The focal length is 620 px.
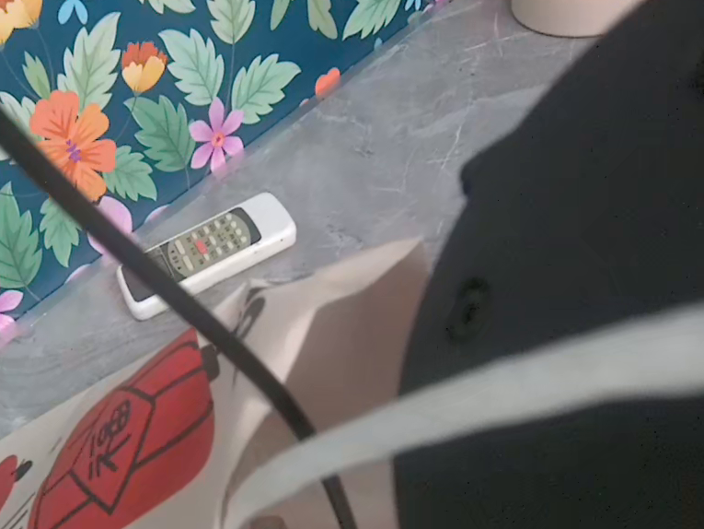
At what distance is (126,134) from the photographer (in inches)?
19.31

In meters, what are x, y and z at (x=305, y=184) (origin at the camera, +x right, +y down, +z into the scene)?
(-0.043, -0.056, 0.511)

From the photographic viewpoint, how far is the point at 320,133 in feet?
1.821

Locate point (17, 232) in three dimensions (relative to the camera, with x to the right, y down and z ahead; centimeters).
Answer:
(-25.8, -2.4, 44.5)

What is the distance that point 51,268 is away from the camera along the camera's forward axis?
47.5 cm

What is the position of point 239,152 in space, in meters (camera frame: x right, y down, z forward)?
(-0.108, -0.092, 0.580)

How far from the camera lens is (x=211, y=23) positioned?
518 millimetres

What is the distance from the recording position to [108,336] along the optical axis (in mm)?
419

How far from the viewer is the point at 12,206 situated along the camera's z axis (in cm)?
43.6

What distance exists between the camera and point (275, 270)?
44.9cm

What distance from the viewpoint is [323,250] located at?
45.6cm

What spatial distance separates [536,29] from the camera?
60.5cm
